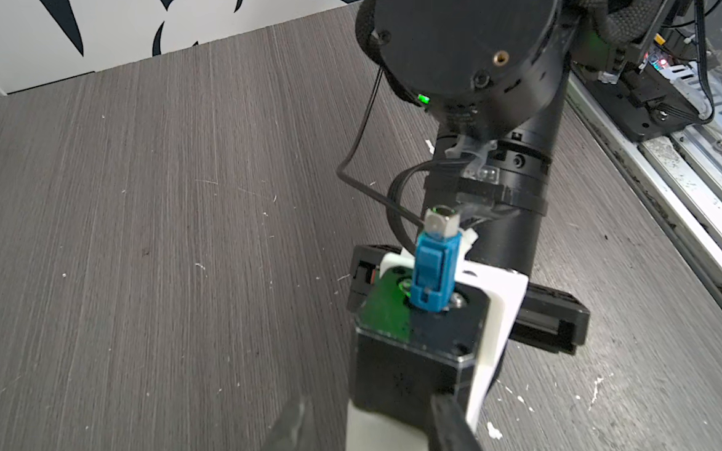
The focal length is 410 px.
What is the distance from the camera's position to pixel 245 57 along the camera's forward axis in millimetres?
523

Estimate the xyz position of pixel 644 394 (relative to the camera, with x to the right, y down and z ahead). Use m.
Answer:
(0.191, 0.105, 0.287)

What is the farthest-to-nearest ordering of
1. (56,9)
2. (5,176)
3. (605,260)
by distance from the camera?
(56,9) → (5,176) → (605,260)

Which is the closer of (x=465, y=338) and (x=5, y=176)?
(x=465, y=338)

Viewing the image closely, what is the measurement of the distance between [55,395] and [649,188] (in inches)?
20.63

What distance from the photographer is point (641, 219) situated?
34.6cm

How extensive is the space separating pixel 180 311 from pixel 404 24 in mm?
310

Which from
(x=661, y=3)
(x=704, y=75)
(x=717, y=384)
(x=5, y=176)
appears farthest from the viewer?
(x=5, y=176)

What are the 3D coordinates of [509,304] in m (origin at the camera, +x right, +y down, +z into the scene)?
(0.045, 0.022, 0.127)

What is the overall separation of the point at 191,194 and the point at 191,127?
3.77 inches

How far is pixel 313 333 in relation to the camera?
1.091ft

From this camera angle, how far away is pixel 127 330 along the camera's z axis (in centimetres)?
35.6

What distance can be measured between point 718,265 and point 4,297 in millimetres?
611

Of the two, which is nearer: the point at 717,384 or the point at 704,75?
the point at 717,384

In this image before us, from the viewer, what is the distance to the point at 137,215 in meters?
0.41

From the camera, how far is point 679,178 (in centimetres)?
36.0

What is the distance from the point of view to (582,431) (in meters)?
0.28

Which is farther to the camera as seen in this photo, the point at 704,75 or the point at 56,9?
the point at 56,9

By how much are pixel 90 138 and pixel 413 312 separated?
0.52m

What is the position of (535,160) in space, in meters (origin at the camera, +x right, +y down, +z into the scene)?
(0.079, -0.028, 0.185)

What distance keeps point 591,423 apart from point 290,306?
0.23 meters

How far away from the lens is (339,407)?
12.06 inches

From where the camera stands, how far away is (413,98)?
13.9 centimetres
